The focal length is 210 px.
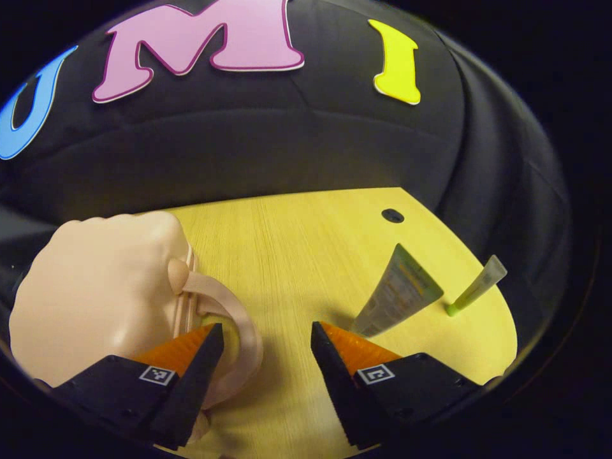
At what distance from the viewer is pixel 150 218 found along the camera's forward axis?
0.539 ft

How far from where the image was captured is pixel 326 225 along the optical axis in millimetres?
419

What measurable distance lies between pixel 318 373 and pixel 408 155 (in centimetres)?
58.2

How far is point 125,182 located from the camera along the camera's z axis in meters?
0.29

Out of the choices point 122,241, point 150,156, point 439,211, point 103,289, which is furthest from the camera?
point 439,211

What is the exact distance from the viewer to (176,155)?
0.30 metres

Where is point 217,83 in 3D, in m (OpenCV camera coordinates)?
(-0.126, -0.275, 0.226)

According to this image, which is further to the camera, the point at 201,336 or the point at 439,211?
the point at 439,211

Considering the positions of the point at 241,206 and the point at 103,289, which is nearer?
the point at 103,289

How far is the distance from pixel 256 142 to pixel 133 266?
1.067ft

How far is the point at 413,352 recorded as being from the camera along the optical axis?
0.20 metres

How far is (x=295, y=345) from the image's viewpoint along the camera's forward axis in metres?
0.22

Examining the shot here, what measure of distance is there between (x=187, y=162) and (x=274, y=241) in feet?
0.80

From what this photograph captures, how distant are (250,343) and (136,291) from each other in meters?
0.10

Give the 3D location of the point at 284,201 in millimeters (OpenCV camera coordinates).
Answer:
(-50, -75, 471)

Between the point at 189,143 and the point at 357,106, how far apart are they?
34.2 cm

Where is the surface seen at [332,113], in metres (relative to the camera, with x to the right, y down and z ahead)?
(0.064, -0.257, 0.342)

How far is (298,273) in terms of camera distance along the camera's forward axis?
12.50 inches

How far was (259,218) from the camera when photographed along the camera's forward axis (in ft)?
1.36

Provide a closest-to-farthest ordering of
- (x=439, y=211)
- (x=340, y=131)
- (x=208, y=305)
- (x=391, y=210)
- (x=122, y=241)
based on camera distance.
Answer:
1. (x=122, y=241)
2. (x=208, y=305)
3. (x=340, y=131)
4. (x=391, y=210)
5. (x=439, y=211)

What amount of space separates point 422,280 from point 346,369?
0.289ft

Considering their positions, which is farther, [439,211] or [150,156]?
[439,211]

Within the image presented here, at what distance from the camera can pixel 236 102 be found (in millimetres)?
270
